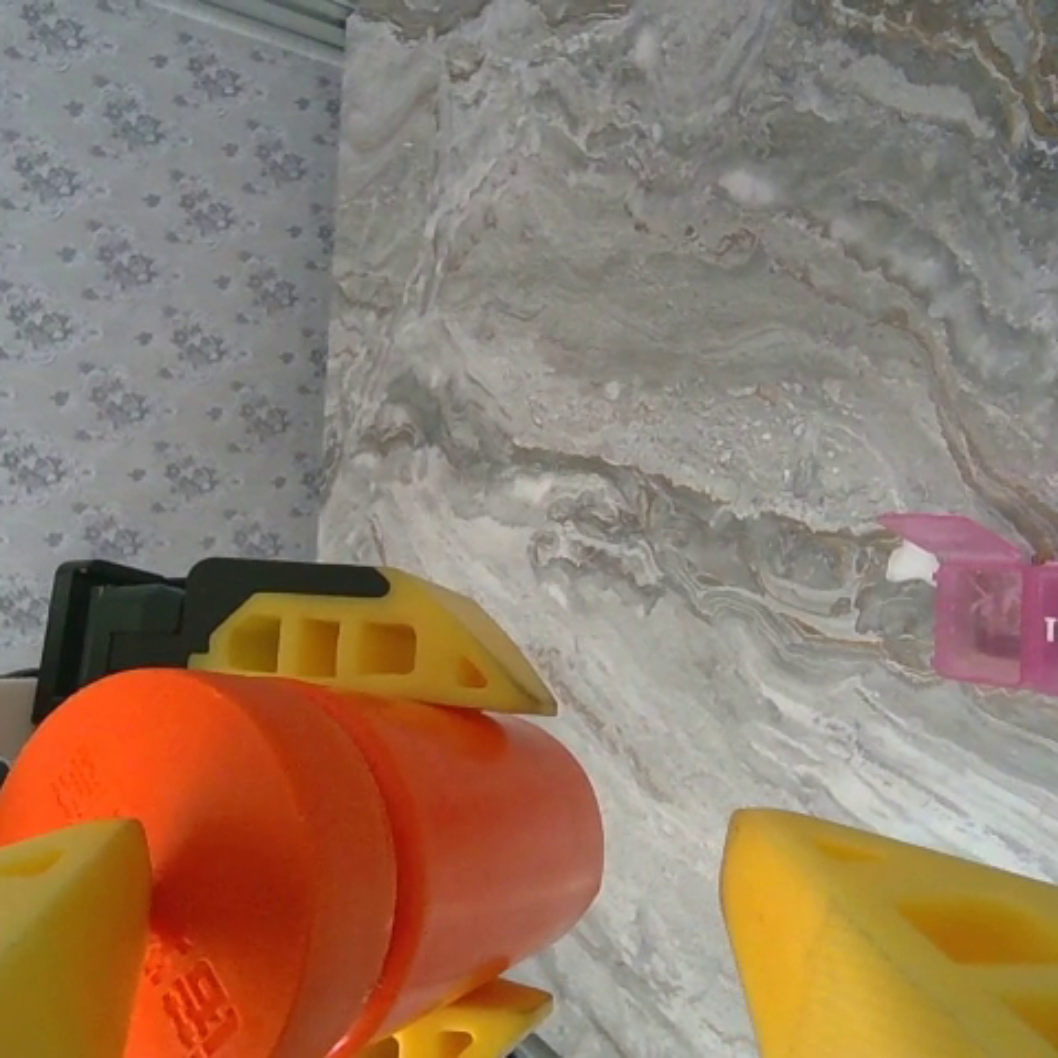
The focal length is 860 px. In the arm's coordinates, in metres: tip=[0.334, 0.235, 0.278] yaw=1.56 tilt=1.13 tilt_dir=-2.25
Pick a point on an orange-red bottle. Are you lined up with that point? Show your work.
Orange-red bottle: pixel (386, 838)
Where the gripper would land if it went straight down: (440, 855)
Gap right in the picture ~ -0.008 m
Gap up in the picture ~ 0.001 m
Picture right, in the arm's axes = (cos(yaw), sin(yaw)) = (cos(1.56), sin(1.56)) = (0.011, 1.000)
Picture up, in the arm's axes = (-sin(yaw), cos(yaw)) = (-1.000, 0.011)
Move = gap right * picture right + gap up * picture up = -0.008 * (0.011, 1.000) + 0.001 * (-1.000, 0.011) = (-0.001, -0.008) m
New position = tip + move = (0.334, 0.235) + (-0.001, -0.008) = (0.333, 0.227) m
Length of the move = sqrt((-0.001)**2 + (-0.008)**2) = 0.008 m
Lined up (within 0.02 m)? 0.008 < 0.02, so yes
